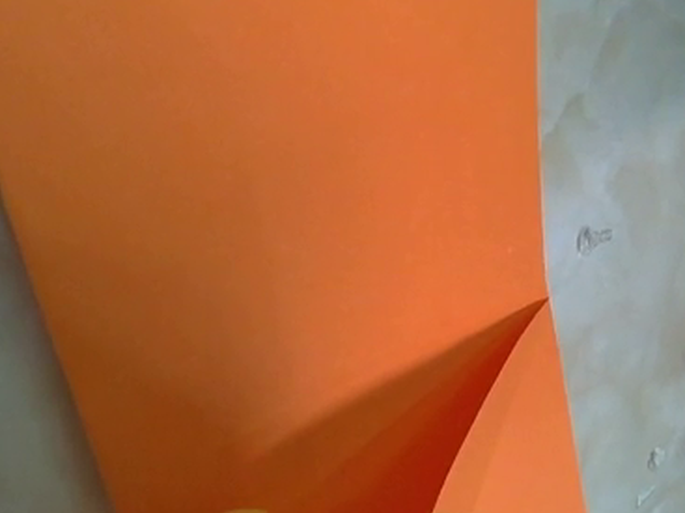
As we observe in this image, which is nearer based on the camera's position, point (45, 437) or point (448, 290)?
point (45, 437)

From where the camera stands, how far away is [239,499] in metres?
0.10

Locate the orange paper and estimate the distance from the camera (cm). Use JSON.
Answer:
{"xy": [241, 161], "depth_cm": 9.8}

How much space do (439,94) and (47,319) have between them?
0.07 m

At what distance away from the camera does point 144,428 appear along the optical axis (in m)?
0.09

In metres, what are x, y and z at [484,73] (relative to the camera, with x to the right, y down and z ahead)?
(0.025, -0.032, 0.130)

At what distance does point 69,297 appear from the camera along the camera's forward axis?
85mm

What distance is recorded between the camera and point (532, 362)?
5.81 inches

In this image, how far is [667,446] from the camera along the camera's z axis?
0.20 metres

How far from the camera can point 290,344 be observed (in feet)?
0.35

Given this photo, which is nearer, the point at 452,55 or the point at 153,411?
the point at 153,411

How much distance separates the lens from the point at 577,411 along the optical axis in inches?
6.41

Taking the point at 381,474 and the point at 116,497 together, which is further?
the point at 381,474

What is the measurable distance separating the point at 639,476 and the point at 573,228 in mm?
75

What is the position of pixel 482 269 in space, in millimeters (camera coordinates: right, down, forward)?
(25, 2, 134)

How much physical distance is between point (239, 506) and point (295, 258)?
0.04 metres

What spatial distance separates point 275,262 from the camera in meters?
0.10

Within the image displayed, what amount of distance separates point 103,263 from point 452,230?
6.3 centimetres
